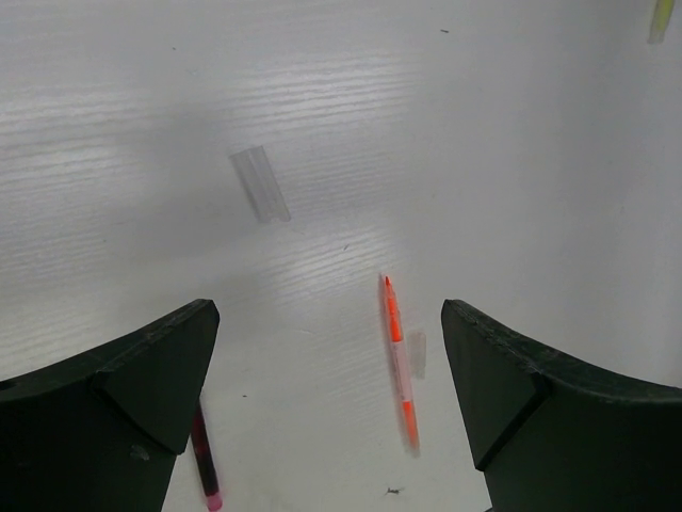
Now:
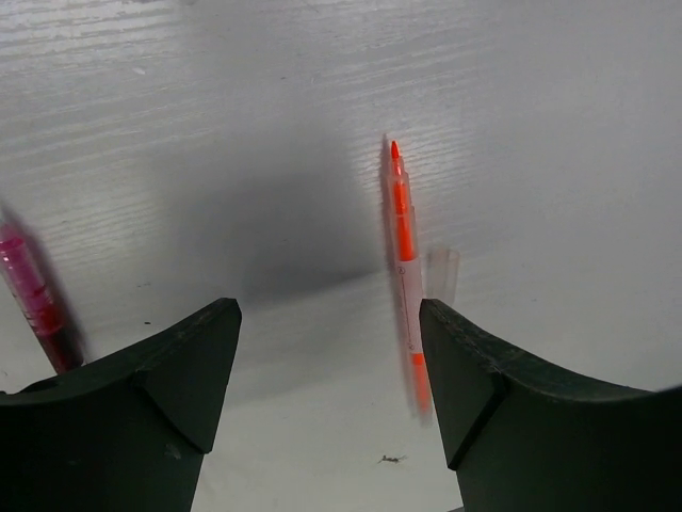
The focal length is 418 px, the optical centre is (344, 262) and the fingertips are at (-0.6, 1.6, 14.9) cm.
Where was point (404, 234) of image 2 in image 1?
[394, 326]
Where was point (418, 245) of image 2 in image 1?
[403, 332]
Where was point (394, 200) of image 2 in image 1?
[388, 307]
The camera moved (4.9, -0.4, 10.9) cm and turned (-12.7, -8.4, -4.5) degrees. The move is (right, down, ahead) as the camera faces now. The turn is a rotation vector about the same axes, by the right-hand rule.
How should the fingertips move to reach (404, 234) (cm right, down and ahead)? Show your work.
Match in image 1: (394, 326)
Lens distortion: small
Without the rotation = (394, 326) rotated by (12.7, 8.4, 4.5) degrees = (455, 239)
Disparity in x = 455 - 404 = 51 px
Pixels from centre = 455 - 344 = 111 px
Depth = (focal length * move right - pixels from centre * move ahead) / disparity = (418 * 4.9 - 111 * 10.9) / 51 = (2048.2 - 1209.9) / 51 = 838.3 / 51 = 16.4 cm
Right of the camera = (x - centre x) * depth / focal length = (404 - 344) * 16.4 / 418 = 2.4 cm
Down from the camera = (y - centre y) * depth / focal length = (234 - 262) * 16.4 / 418 = -1.1 cm
From the fingertips = (right, down, depth) - fingertips = (2.4, -1.1, 16.4) - (-0.6, 1.6, 14.9) = (3.0, -2.7, 1.5) cm
Between the fingers? no
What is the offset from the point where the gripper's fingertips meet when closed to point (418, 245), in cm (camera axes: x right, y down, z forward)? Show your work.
Match in image 1: (403, 332)
Lens distortion: small
Without the rotation = (403, 332) rotated by (12.7, 8.4, 4.5) degrees = (464, 246)
Disparity in x = 464 - 418 = 46 px
Pixels from centre = 464 - 344 = 120 px
Depth = (focal length * move right - pixels from centre * move ahead) / disparity = (418 * 4.9 - 120 * 10.9) / 46 = (2048.2 - 1308) / 46 = 740.2 / 46 = 16.1 cm
Right of the camera = (x - centre x) * depth / focal length = (418 - 344) * 16.1 / 418 = 2.9 cm
Down from the camera = (y - centre y) * depth / focal length = (245 - 262) * 16.1 / 418 = -0.7 cm
From the fingertips = (right, down, depth) - fingertips = (2.9, -0.7, 16.1) - (-0.6, 1.6, 14.9) = (3.5, -2.3, 1.2) cm
Between the fingers? no
